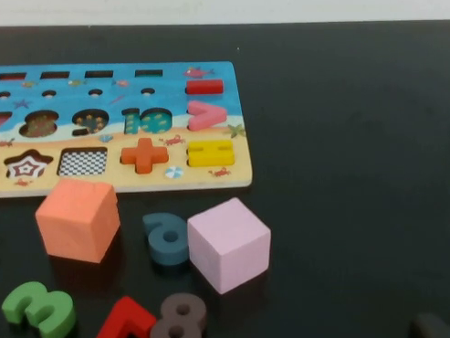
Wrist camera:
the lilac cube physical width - 5.6 centimeters.
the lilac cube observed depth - 33.3 centimeters.
